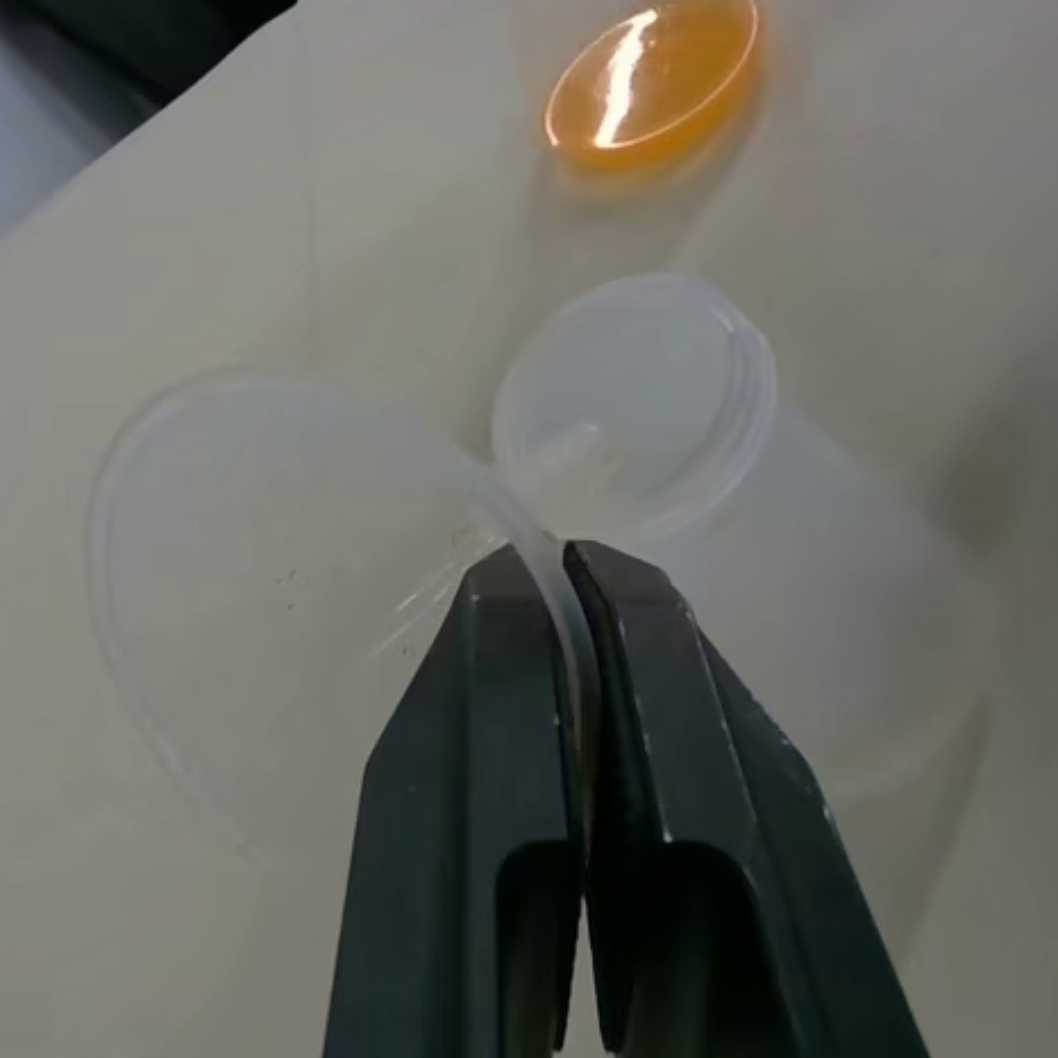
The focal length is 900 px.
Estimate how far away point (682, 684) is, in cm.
6.9
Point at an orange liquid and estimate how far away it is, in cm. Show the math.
Position in the image: (652, 78)
Opposite edges: (552, 148), (761, 29)
Apparent size = √((761 - 552)² + (148 - 29)²) = 241 px
Real size ≈ 8.1 cm
Distance from the camera = focal length × real size / apparent size = 900 × 8.1 / 241 = 30.2 cm
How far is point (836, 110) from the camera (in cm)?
27.3
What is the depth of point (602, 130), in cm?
31.6
